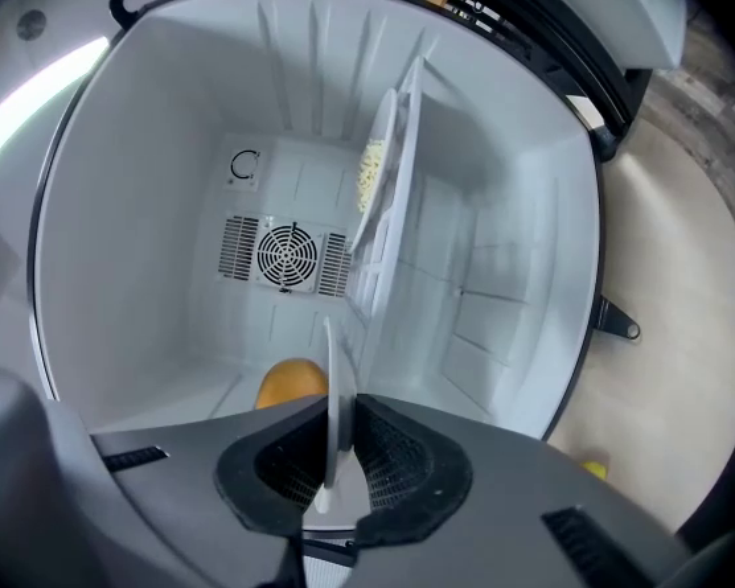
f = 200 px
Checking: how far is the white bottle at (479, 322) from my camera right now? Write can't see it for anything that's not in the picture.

can't see it

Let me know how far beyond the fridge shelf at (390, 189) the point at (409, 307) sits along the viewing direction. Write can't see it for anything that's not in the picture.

179 millimeters.

